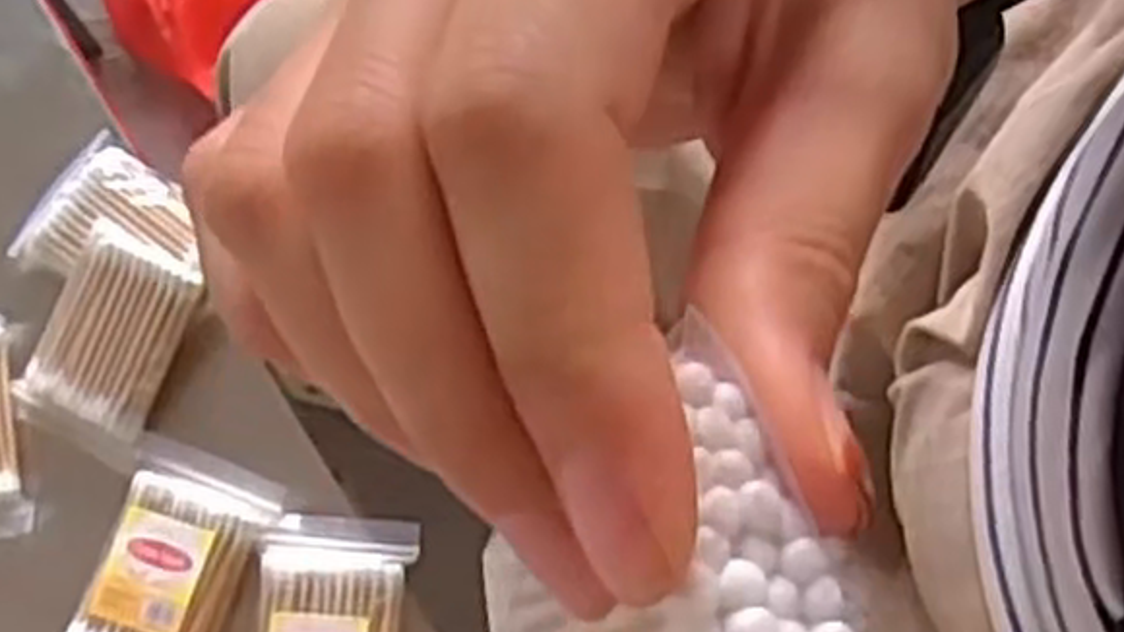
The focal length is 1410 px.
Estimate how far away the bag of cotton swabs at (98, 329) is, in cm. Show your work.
Opposite edges: (164, 250), (77, 438)
True span ≈ 8.5 cm
Span in the image = sqrt((164 - 77)^2 + (438 - 250)^2) = 207 px
Depth = focal length * true span / span in the image = 1410 * 8.5 / 207 = 57.9 cm
